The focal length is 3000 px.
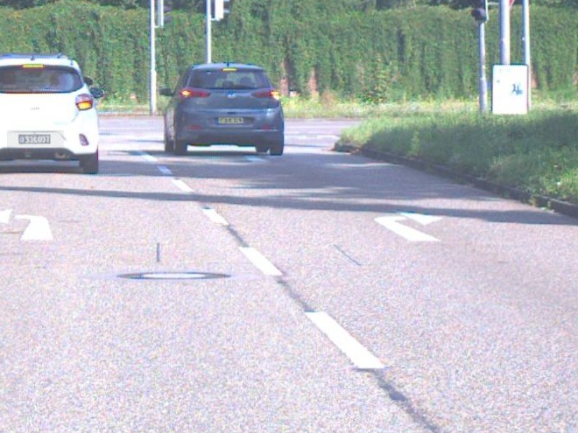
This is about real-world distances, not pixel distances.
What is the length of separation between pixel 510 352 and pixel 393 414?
8.88ft

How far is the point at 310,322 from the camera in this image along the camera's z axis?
16.7 meters

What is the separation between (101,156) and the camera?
126 ft

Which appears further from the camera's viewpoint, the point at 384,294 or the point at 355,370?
the point at 384,294

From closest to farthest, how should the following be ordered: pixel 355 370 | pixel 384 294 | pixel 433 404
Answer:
pixel 433 404, pixel 355 370, pixel 384 294

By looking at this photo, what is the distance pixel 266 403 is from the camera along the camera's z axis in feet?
42.6

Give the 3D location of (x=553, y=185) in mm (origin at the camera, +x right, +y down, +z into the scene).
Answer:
(2827, -339, 32385)

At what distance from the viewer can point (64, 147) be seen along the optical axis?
124 feet

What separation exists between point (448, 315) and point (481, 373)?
3.27 meters

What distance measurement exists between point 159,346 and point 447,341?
156 centimetres

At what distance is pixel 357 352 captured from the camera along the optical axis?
49.7 feet

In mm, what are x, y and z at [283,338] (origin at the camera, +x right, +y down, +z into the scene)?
(-30, 636, 15750)

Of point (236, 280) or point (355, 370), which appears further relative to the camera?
point (236, 280)

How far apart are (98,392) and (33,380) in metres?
0.48

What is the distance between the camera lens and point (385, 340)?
51.4 ft

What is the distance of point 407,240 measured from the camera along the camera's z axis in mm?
24809

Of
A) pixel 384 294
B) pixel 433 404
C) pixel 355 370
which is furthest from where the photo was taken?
pixel 384 294

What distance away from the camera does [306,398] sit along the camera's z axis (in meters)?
13.0

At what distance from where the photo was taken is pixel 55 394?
1295 cm

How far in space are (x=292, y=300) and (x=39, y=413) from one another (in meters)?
5.61

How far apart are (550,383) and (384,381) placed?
2.51 feet

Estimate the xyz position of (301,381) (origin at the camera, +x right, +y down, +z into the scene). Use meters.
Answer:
(0.06, 0.75, 13.80)
